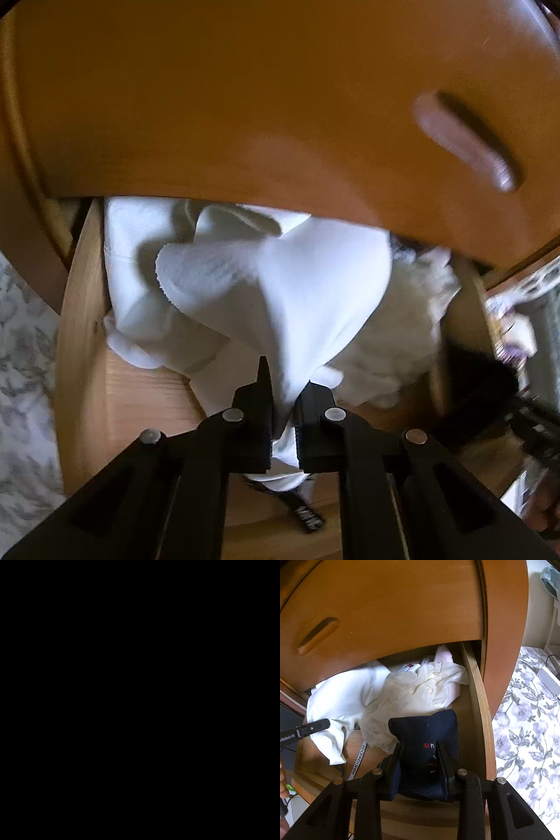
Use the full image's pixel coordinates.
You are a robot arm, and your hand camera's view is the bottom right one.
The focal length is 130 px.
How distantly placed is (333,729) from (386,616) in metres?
0.200

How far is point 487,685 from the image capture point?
0.178 m

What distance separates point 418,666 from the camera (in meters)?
0.216

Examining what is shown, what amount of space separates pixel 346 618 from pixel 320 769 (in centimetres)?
30.5

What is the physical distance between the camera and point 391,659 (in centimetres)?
28.8

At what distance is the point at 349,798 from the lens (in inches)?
2.17

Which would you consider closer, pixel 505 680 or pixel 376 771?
pixel 376 771

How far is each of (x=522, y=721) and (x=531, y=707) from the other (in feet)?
0.213

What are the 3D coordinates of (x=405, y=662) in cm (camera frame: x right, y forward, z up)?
(-3.2, 28.3, 8.4)

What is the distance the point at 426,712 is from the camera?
0.596ft

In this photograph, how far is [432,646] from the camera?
249 millimetres

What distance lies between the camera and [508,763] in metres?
0.253

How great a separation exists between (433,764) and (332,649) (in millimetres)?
179

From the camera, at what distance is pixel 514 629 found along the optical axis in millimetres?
95

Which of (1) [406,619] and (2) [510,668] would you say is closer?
(1) [406,619]

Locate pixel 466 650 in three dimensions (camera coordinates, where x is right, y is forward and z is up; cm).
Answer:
(6.5, 16.9, 7.1)

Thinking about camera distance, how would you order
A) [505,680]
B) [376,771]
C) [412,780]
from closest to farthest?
[376,771] < [412,780] < [505,680]
